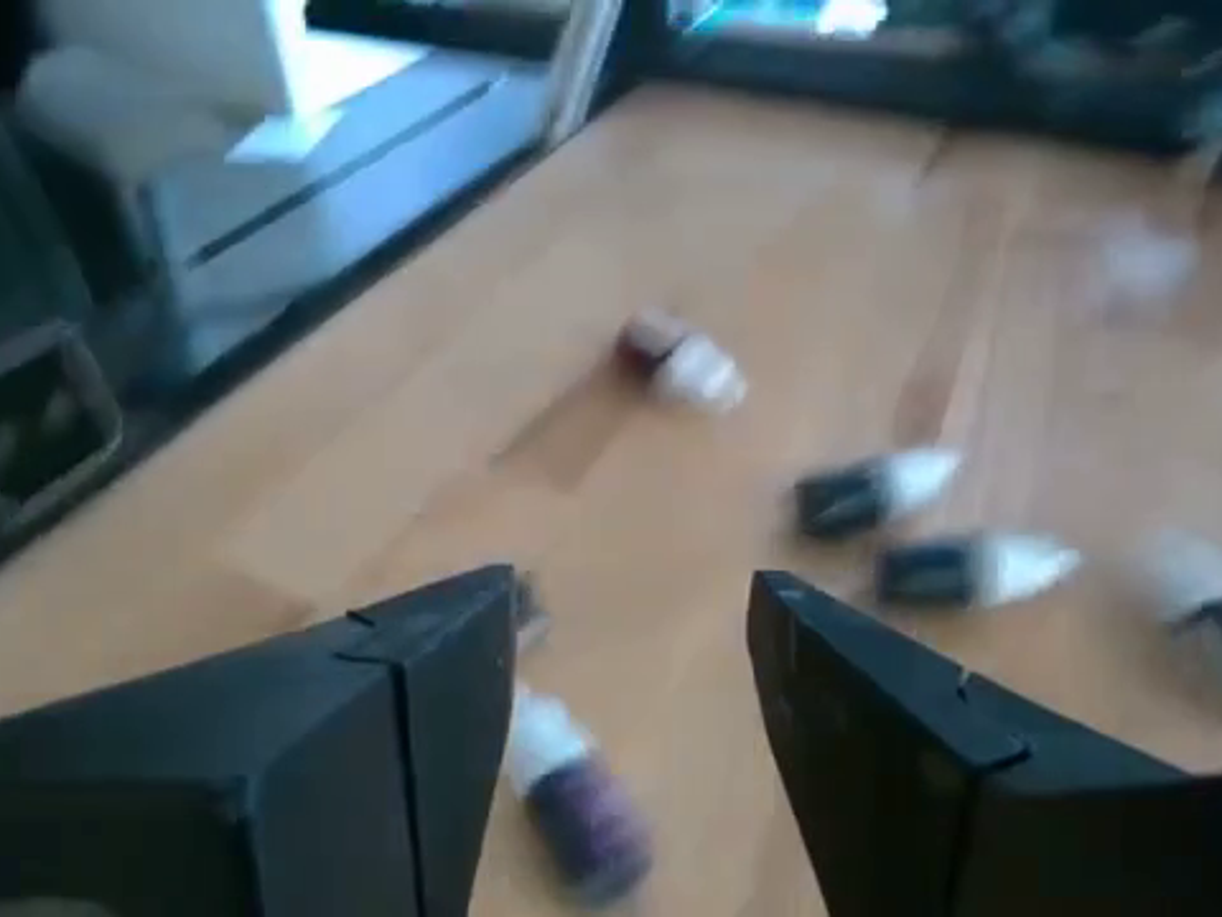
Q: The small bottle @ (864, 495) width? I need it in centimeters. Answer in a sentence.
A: The small bottle @ (864, 495) is approximately 2 centimeters in width.
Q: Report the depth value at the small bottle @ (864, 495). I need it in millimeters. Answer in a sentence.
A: In camera coordinates, the small bottle @ (864, 495) has a depth of 228 millimeters.
